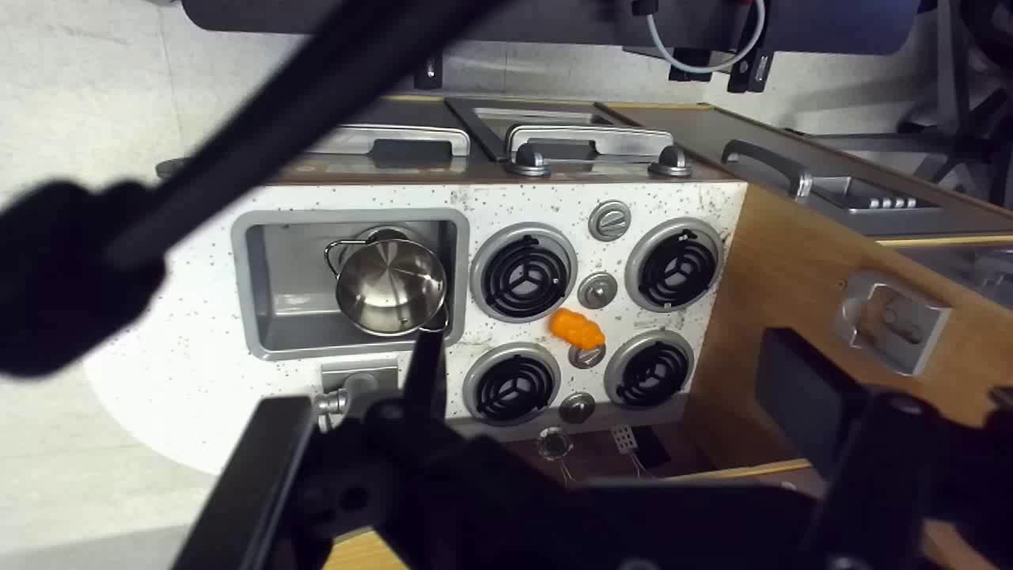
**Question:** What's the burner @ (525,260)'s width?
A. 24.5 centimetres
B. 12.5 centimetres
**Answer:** B

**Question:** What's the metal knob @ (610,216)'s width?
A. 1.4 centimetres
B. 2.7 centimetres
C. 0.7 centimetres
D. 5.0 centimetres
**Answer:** D

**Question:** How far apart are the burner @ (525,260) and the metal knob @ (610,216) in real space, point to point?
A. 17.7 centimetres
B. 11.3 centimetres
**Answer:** B

